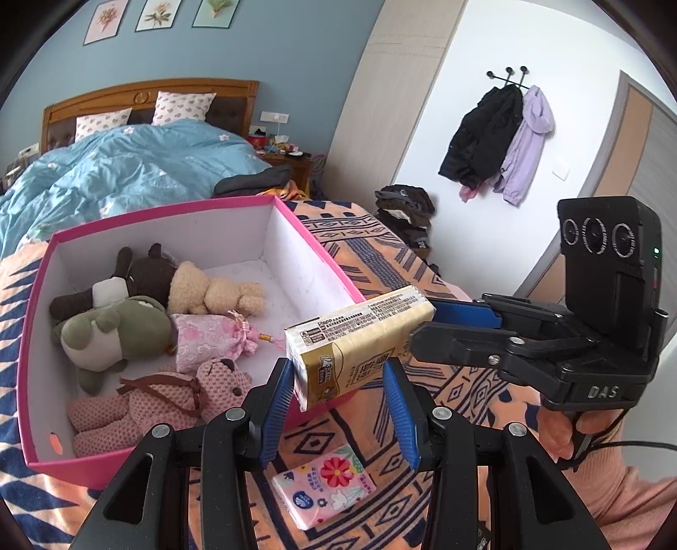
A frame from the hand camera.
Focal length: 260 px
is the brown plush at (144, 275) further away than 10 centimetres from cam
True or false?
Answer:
True.
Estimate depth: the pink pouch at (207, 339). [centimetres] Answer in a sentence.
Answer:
In camera coordinates, the pink pouch at (207, 339) has a depth of 21.5 centimetres.
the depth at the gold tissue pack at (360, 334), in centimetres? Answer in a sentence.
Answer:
The depth of the gold tissue pack at (360, 334) is 11.1 centimetres.
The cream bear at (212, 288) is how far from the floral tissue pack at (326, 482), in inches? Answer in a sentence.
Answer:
The floral tissue pack at (326, 482) and the cream bear at (212, 288) are 8.7 inches apart.
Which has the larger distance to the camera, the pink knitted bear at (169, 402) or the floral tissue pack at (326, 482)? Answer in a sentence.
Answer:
Between the pink knitted bear at (169, 402) and the floral tissue pack at (326, 482), the one lying at greater depth is the floral tissue pack.
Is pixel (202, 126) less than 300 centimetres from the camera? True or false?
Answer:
True.
